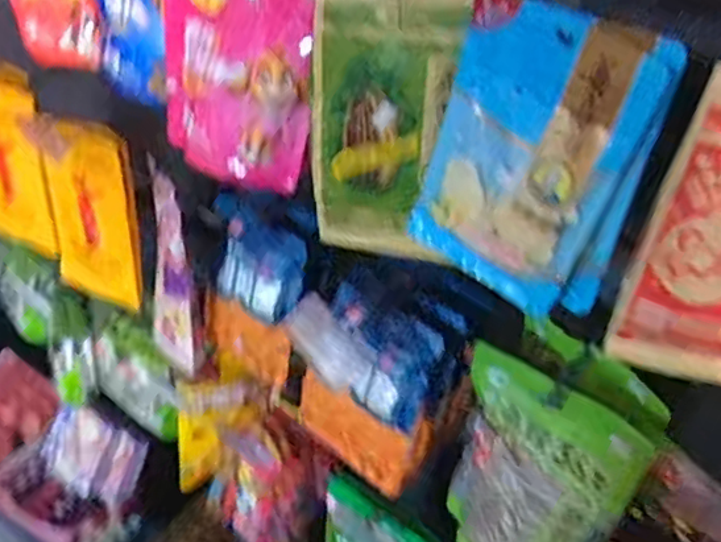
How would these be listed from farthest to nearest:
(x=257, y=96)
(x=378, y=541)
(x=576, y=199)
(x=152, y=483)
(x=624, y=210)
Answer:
(x=152, y=483)
(x=378, y=541)
(x=257, y=96)
(x=624, y=210)
(x=576, y=199)

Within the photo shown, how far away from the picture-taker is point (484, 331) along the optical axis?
0.780m

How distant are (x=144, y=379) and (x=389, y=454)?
520mm

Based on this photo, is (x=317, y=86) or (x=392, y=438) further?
(x=392, y=438)

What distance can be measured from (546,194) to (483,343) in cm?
21.3

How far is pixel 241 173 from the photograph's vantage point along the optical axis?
718 millimetres

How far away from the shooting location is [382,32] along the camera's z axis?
0.612 meters

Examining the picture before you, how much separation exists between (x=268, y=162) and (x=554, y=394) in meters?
0.335

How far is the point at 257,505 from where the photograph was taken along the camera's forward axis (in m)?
1.010

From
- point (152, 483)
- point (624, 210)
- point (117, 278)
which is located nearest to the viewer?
point (624, 210)

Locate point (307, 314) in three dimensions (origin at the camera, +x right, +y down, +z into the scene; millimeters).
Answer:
(-57, 47, 817)

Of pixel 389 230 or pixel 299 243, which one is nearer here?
pixel 389 230

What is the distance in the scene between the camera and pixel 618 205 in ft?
1.992

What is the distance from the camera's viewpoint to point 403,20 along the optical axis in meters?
0.600

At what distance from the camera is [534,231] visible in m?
0.576

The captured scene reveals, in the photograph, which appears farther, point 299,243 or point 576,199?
point 299,243

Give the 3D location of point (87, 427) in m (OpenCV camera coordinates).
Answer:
(-0.514, 0.296, 1.410)

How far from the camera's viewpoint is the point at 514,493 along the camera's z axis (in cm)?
72.6

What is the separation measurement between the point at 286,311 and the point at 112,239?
0.326 m

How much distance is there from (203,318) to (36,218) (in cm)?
37.1

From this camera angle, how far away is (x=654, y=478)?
64.5 centimetres

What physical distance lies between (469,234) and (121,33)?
466mm

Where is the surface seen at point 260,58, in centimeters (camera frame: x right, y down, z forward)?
(-9.0, -19.1, 68.2)
